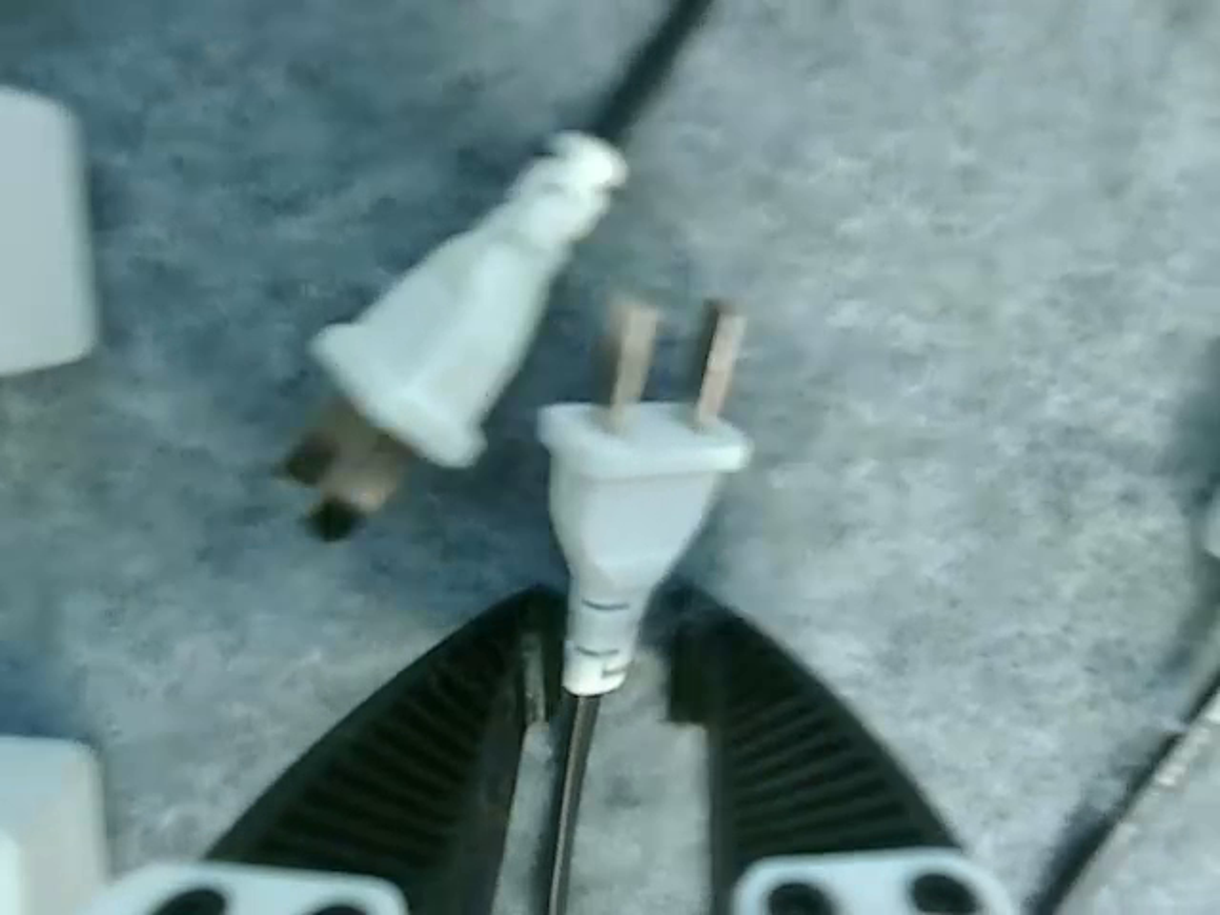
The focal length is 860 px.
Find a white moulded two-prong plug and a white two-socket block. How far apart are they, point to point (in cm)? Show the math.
White moulded two-prong plug: at (422, 366), depth ≈ 10.3 cm
White two-socket block: at (48, 309), depth ≈ 10.1 cm
Difference in the image plane ≈ 4.4 cm
Depth difference = 10.3 − 10.1 = 0.2 cm
Distance = √(difference in the image plane² + depth difference²) = √(4.4² + 0.2²) = 4.4 cm
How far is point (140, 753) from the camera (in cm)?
12.9
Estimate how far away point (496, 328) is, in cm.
10.5
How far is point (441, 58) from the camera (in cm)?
10.4
